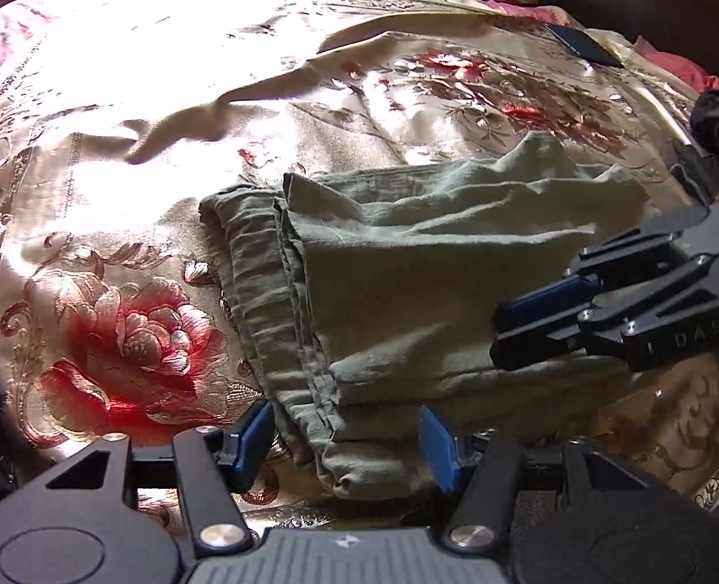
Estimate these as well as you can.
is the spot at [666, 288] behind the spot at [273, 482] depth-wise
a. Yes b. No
b
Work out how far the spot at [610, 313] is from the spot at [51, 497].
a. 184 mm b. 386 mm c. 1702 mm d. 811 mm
a
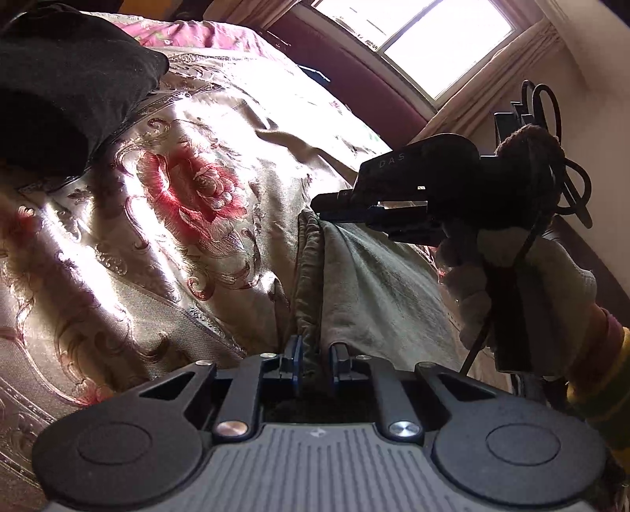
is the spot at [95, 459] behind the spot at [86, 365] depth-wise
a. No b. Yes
a
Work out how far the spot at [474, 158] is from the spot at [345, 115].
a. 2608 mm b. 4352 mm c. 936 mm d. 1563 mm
c
